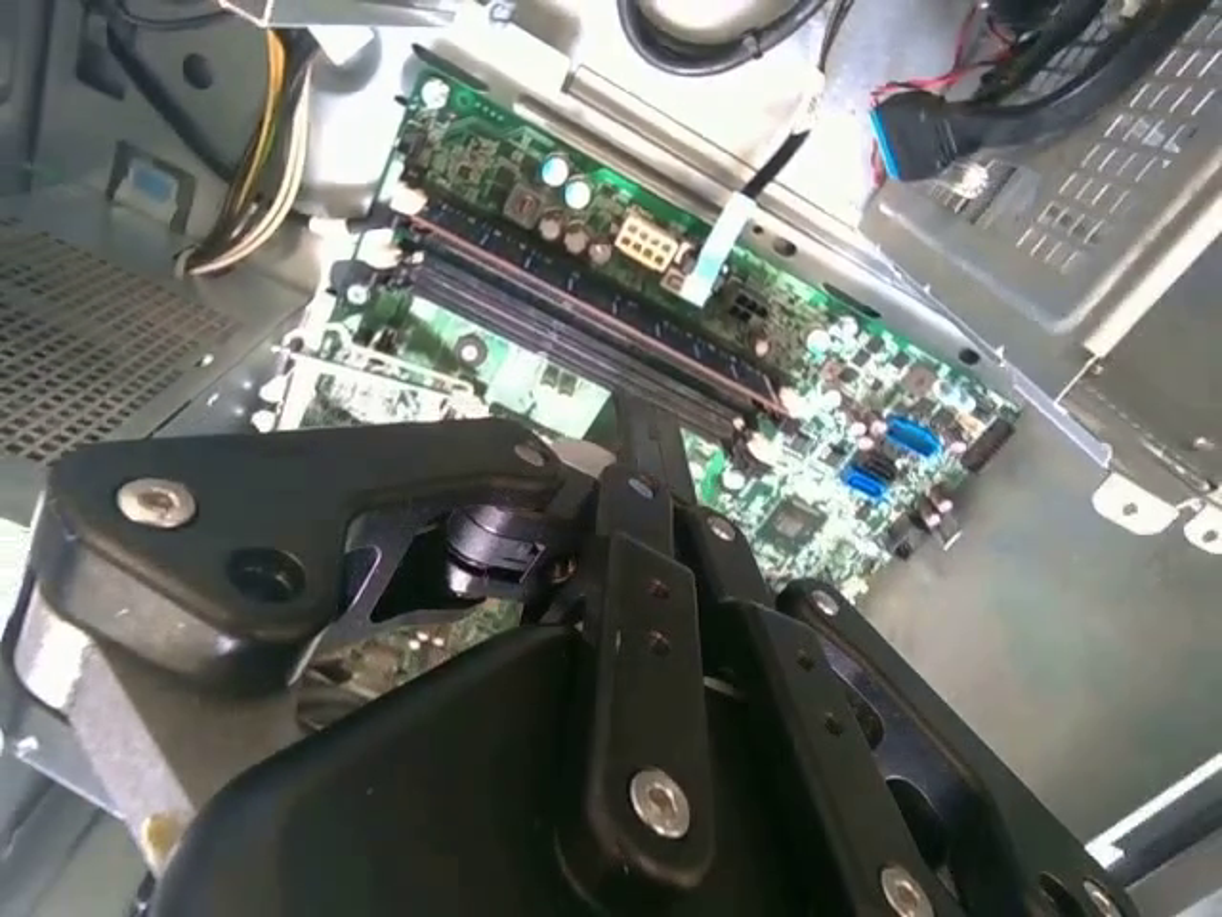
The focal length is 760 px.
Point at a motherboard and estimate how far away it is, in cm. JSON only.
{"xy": [583, 262], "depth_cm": 25.1}
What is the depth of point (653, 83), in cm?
24.3
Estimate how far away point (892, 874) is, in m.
0.07
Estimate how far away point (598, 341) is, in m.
0.27
